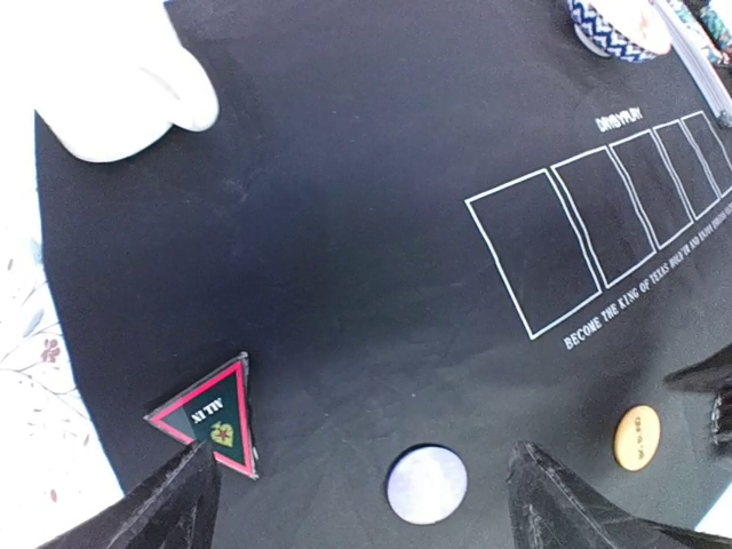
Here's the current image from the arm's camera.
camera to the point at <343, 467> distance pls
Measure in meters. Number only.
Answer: 0.192
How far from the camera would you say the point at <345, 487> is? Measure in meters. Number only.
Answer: 0.190
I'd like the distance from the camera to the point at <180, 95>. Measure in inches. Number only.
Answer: 6.7
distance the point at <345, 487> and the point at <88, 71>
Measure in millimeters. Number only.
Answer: 248
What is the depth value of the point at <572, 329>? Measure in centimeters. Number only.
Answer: 22.8
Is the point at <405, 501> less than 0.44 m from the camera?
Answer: Yes
